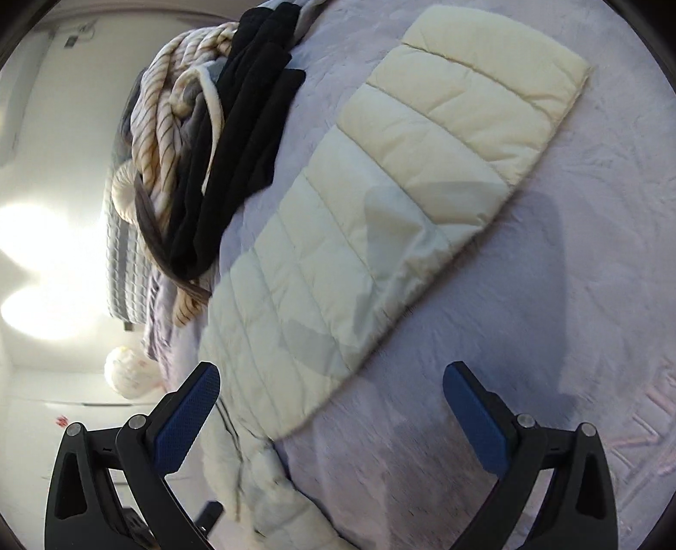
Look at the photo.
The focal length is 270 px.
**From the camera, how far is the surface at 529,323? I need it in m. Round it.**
~0.09 m.

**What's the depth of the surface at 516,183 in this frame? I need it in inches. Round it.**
~4 in.

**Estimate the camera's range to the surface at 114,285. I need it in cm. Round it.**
~127 cm.

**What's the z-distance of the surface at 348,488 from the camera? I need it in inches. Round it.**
~6 in.

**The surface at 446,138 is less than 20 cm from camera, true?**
Yes.

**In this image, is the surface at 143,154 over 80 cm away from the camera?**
No.

